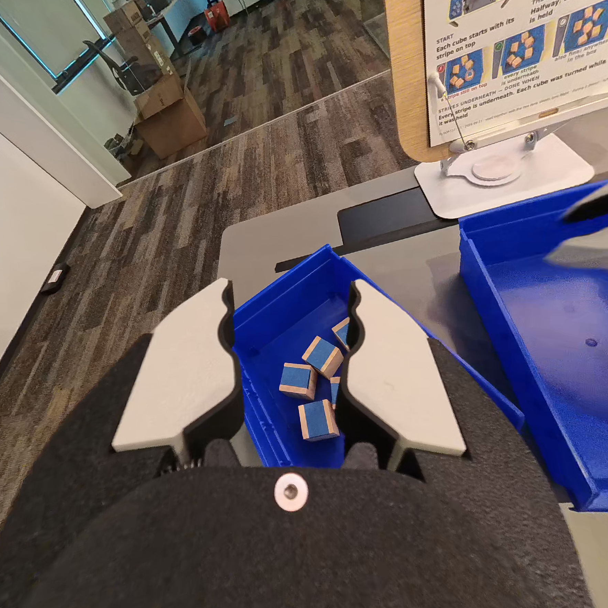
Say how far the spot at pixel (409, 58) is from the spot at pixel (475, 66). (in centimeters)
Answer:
My estimate is 7.4 cm.
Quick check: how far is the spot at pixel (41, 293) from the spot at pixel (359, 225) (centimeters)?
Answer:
approx 280.0 cm
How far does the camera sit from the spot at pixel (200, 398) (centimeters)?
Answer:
6.9 cm, roughly.
